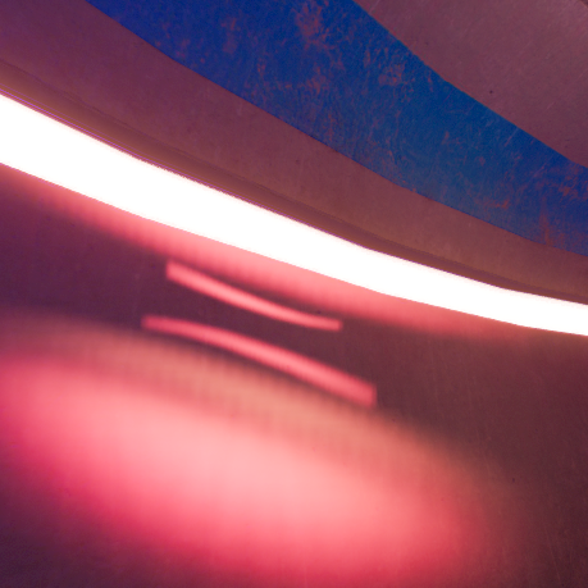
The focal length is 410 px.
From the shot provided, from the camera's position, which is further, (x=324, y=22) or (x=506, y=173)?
(x=506, y=173)

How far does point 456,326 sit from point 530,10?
448 cm

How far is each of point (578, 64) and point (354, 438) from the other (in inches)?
262

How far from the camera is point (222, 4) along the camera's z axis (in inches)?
181

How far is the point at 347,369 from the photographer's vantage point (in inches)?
210

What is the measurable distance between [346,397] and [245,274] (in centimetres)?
199

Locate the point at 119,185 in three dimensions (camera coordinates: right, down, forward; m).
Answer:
(-1.93, -1.18, 4.44)

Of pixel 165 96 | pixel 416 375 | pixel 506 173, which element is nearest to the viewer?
pixel 165 96

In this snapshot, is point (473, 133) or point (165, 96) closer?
point (165, 96)

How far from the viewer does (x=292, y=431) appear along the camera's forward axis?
438cm

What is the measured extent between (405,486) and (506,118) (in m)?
5.97

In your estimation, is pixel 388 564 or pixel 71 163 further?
pixel 388 564

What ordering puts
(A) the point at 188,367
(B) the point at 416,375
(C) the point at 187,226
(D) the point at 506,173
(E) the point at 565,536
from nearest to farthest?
1. (A) the point at 188,367
2. (C) the point at 187,226
3. (B) the point at 416,375
4. (E) the point at 565,536
5. (D) the point at 506,173

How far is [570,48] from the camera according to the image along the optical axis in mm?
6741

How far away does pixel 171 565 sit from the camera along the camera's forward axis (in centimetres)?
307

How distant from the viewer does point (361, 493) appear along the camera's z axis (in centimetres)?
468

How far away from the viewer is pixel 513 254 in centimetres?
837

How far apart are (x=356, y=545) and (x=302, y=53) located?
5.76 metres

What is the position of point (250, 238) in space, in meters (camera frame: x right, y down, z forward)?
(-0.60, -0.71, 5.51)

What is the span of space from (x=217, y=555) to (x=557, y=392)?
752cm

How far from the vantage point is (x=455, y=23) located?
5887 mm

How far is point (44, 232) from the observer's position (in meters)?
3.33

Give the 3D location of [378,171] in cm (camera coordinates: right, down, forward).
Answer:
(121, -179, 638)
